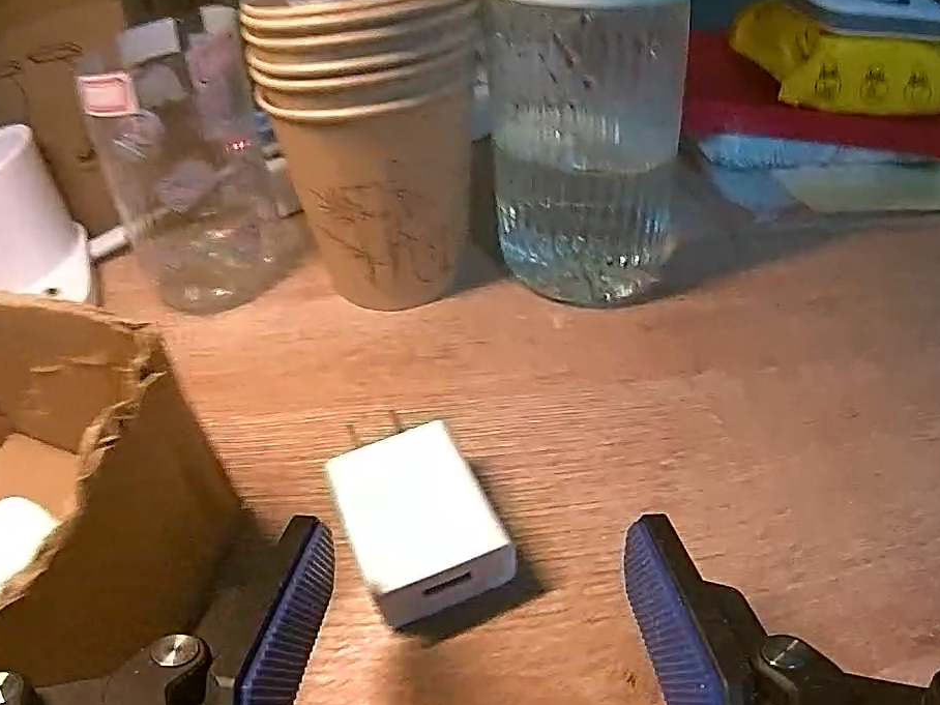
For the white USB charger at (420, 519), the width is 0.033m.
The z-distance from the camera to the white USB charger at (420, 519) is 0.143m.
